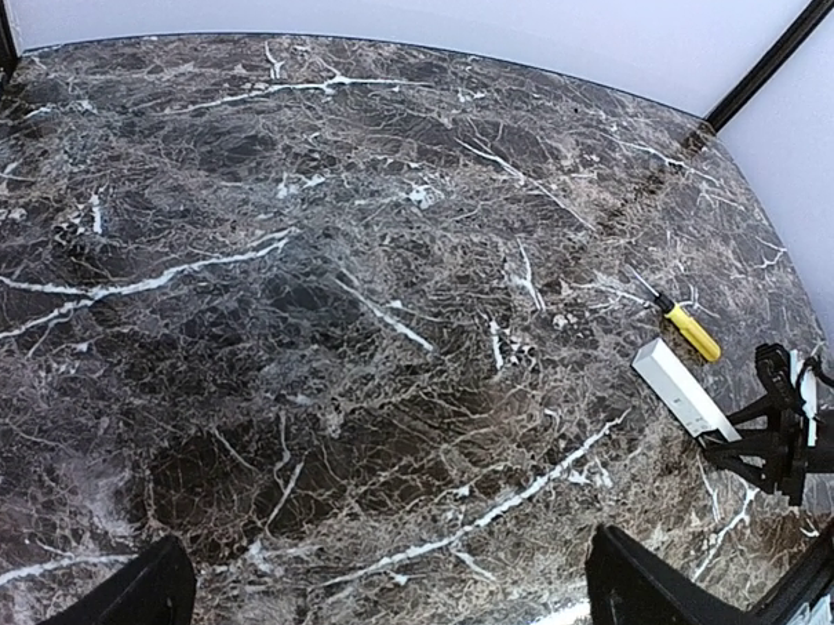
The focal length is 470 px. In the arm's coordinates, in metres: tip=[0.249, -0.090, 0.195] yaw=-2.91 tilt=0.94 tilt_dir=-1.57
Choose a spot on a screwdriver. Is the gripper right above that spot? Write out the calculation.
Screwdriver: at (688, 326)
Spot straight below the gripper: (297, 550)
Gap right in the image ≈ 0.366 m
Gap up in the image ≈ 0.182 m
Image right, in the arm's axes = (cos(yaw), sin(yaw)) = (cos(-2.91), sin(-2.91)) = (-0.973, -0.230)
Image up, in the arm's axes = (-sin(yaw), cos(yaw)) = (0.230, -0.973)
Move = gap right × image right + gap up × image up = 0.366 × (-0.973, -0.230) + 0.182 × (0.230, -0.973) = (-0.314, -0.261) m
Goal = tip + move = (0.249, -0.090) + (-0.314, -0.261) = (-0.065, -0.351) m
Length of the move = √((-0.314)² + (-0.261)²) = 0.408 m
Lined up (within 0.02 m)? 0.408 ≥ 0.02, so no
